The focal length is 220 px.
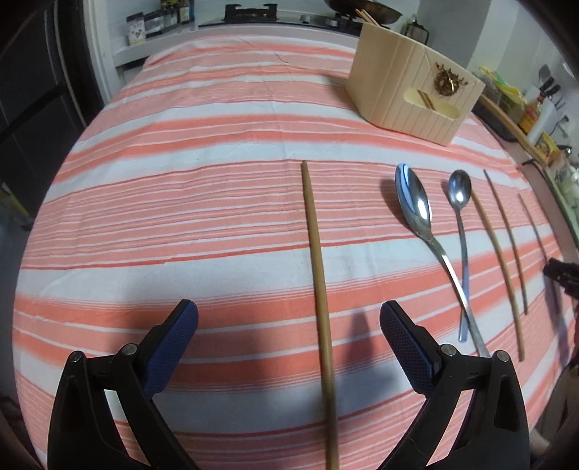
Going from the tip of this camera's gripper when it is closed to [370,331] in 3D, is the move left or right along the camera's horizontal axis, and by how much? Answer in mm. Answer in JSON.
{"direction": "right", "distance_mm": 51}

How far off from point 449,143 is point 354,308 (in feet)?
1.04

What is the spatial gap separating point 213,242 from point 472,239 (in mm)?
236

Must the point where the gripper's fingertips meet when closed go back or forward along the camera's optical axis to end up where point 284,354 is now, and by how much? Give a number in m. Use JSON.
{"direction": "back", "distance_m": 0.020}

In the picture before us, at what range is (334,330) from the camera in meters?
0.12

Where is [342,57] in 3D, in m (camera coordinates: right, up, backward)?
(0.135, 0.445, -0.401)

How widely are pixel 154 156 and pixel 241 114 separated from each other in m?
0.10

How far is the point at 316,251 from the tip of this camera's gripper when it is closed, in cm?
3.5

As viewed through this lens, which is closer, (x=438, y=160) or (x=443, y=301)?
(x=443, y=301)

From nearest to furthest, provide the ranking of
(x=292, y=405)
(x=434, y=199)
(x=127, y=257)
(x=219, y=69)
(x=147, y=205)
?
(x=292, y=405)
(x=127, y=257)
(x=147, y=205)
(x=434, y=199)
(x=219, y=69)

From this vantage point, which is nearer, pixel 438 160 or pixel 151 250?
pixel 151 250

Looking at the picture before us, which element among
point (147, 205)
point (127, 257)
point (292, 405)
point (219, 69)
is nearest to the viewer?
point (292, 405)

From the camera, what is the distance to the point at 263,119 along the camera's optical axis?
21.0cm

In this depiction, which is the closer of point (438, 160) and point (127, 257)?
point (127, 257)

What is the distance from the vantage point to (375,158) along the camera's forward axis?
0.20 metres

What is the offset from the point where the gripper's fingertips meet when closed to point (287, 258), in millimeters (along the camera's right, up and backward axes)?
(0, 23, -9)

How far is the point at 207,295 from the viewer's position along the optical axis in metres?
0.12

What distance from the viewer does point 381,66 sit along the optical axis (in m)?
0.18

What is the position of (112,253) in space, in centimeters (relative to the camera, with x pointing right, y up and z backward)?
(-12.7, -1.0, -12.5)

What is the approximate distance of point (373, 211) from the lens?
0.17 m

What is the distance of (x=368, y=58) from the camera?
19.6 centimetres

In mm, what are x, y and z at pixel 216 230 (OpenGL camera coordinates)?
(-47, 6, -144)

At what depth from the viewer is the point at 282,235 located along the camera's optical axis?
14.8 centimetres

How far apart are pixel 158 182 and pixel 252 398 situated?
0.560ft

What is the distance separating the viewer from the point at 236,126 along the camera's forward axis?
201 millimetres

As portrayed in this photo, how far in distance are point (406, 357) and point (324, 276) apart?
0.07 m

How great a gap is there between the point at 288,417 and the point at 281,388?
0.059ft
